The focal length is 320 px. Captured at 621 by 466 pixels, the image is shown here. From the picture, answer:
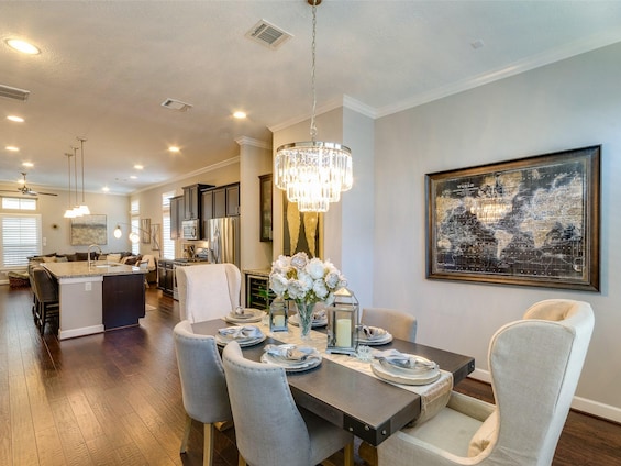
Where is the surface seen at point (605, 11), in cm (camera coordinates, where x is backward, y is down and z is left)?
(-221, -152, -202)

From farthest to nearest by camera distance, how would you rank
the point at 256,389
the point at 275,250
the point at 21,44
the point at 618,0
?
1. the point at 275,250
2. the point at 21,44
3. the point at 618,0
4. the point at 256,389

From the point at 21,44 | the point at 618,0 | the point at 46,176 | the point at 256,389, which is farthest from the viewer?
the point at 46,176

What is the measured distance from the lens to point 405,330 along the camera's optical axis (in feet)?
7.30

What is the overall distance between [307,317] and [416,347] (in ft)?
2.21

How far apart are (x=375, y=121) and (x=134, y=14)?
2.65 meters

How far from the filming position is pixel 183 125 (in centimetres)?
440

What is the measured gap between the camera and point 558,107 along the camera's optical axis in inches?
107

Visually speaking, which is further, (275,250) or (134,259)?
(134,259)

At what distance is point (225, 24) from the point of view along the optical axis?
2301 mm

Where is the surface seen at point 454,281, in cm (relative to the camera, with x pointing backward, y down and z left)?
(-328, 50, -147)

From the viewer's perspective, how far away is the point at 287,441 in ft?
4.43

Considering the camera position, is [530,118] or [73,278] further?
[73,278]

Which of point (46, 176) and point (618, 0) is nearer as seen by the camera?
point (618, 0)

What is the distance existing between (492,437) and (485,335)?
7.09ft

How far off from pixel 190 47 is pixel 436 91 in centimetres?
241

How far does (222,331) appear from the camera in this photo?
2067mm

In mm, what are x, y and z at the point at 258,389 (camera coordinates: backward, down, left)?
(-1290, 633, 209)

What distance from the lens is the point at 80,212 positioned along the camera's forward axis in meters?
5.98

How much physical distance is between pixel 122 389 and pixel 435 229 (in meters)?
3.48

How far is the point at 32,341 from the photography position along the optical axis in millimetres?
4362

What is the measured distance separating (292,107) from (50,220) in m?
10.1

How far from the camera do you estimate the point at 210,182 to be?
7.04m
